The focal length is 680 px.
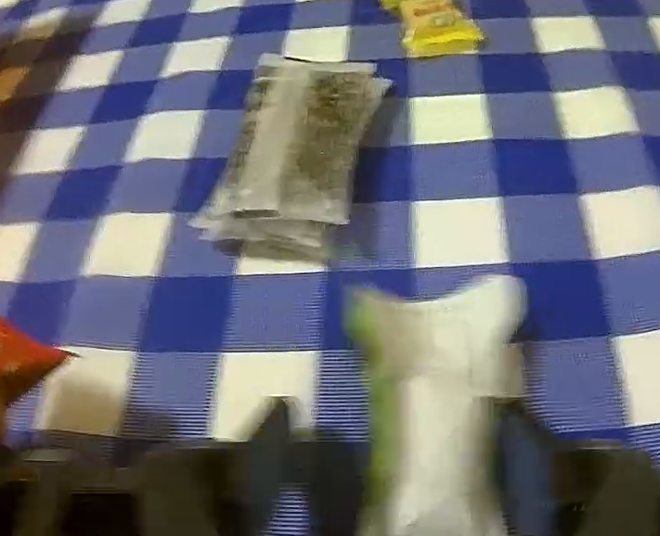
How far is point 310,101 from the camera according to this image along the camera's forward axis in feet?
0.758

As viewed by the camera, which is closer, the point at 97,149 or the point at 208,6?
the point at 97,149

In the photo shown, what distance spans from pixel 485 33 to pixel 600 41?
50 millimetres

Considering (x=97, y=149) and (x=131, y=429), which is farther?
(x=97, y=149)

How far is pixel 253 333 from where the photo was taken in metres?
0.201

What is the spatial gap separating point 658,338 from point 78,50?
29.5 centimetres

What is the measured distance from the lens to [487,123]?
0.245 m

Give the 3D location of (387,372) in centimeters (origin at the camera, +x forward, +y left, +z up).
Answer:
(14.9, -1.2, -2.3)

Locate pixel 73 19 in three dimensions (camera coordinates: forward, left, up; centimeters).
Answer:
(35.0, 14.4, 13.6)

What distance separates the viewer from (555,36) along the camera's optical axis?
0.277 m

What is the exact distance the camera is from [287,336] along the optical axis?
19.8cm

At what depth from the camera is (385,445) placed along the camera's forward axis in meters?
0.141

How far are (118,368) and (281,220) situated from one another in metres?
0.066

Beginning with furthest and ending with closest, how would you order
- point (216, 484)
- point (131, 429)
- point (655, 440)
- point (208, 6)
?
point (208, 6), point (131, 429), point (655, 440), point (216, 484)

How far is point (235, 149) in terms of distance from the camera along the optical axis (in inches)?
8.87

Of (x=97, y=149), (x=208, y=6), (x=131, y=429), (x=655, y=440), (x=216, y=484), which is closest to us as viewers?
(x=216, y=484)

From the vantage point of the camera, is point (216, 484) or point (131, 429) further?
point (131, 429)

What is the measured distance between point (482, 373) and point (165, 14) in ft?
0.865

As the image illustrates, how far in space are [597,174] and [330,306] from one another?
101 millimetres

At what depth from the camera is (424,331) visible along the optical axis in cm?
15.8

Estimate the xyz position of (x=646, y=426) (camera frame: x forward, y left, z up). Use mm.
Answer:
(163, -81, -42)

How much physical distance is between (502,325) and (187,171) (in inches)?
5.23

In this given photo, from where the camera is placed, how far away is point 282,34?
0.303 metres
